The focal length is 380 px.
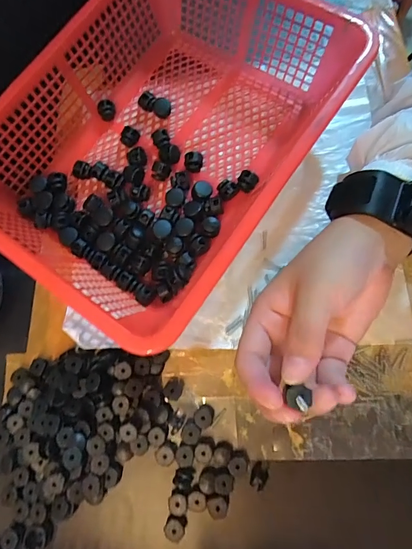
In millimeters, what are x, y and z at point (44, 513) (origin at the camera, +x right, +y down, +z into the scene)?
(-117, 170, 275)

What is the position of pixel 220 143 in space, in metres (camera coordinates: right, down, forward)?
(0.013, -0.122, 0.343)

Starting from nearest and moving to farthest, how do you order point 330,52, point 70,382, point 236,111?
1. point 70,382
2. point 330,52
3. point 236,111

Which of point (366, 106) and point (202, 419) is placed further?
point (366, 106)

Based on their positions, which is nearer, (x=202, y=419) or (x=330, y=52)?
(x=202, y=419)

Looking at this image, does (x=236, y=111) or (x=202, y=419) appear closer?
(x=202, y=419)

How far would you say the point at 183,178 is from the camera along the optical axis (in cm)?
32.8

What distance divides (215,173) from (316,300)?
163 mm

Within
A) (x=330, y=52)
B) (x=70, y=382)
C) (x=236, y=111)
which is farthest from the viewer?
(x=236, y=111)

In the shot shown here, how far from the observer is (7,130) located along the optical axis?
0.951 feet

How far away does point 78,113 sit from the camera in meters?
0.335

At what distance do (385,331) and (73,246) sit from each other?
261 millimetres

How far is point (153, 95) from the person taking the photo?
0.350 meters

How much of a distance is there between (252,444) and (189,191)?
0.675 feet

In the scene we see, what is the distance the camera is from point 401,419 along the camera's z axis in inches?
11.48

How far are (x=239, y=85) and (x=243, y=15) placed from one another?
0.058 meters

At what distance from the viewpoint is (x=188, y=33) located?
36.6 cm

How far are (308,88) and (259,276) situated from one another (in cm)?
18.3

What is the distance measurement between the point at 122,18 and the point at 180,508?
0.401 m

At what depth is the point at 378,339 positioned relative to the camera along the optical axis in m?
0.305

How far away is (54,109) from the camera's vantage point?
0.313 meters

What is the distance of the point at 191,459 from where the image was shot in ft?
0.918

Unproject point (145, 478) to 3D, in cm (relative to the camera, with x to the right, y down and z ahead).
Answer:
(-4.5, 14.8, 28.4)
